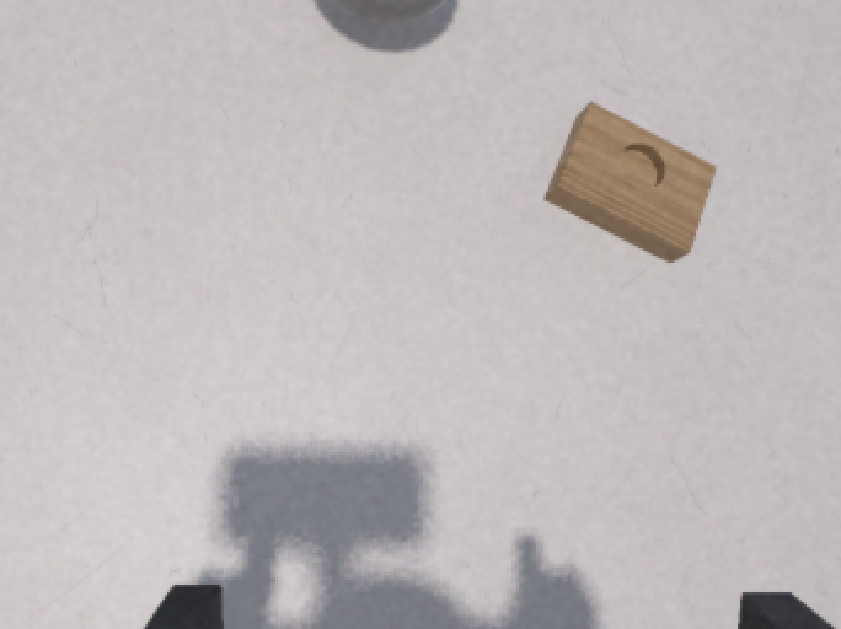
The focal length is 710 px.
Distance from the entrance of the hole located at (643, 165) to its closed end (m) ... 0.007 m
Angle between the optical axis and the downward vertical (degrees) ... 22 deg
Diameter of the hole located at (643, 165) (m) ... 0.023 m
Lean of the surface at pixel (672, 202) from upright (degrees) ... 90 deg
